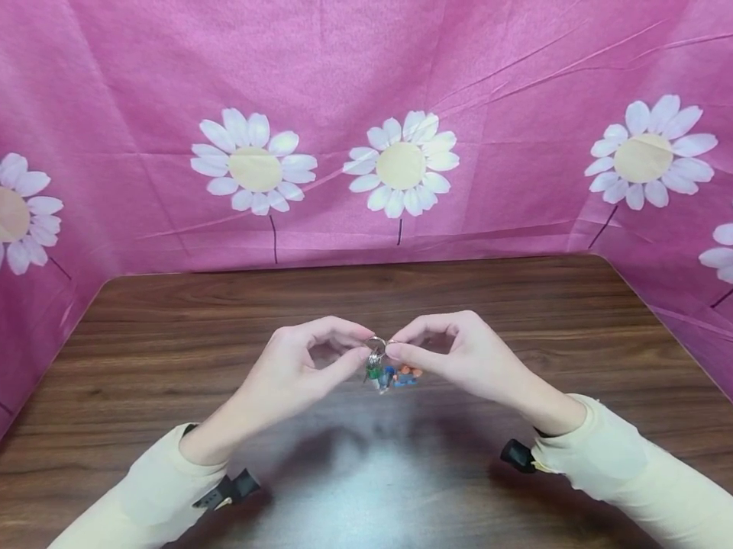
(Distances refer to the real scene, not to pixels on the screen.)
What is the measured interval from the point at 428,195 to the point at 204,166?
0.35 meters

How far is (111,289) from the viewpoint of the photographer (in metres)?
0.65

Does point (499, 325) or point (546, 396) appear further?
point (499, 325)

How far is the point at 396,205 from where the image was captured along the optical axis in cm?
60.7

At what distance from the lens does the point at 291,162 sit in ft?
1.72

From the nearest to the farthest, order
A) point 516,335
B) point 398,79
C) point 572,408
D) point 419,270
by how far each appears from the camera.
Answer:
point 572,408, point 398,79, point 516,335, point 419,270

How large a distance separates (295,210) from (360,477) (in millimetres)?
452

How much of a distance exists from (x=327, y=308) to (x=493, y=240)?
13.81 inches

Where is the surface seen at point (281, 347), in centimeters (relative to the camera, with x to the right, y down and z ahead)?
(-7.3, 6.9, 29.9)

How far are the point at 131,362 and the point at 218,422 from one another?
0.35 m

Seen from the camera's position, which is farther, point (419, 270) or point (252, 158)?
point (419, 270)

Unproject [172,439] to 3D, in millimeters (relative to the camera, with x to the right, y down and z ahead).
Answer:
(-166, 156, 297)

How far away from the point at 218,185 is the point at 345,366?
1.302 ft

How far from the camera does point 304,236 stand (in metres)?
0.64

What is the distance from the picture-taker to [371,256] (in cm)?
67.6

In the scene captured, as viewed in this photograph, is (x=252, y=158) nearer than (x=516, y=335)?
Yes

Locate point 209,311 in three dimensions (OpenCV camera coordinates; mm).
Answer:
(-277, 72, 614)

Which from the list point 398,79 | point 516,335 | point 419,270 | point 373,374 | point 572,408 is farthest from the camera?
point 419,270

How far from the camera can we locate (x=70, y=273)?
57.7 cm

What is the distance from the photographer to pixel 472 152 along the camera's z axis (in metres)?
0.55

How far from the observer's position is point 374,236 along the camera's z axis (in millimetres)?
641

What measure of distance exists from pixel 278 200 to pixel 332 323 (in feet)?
1.09

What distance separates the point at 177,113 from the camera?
46.2 cm
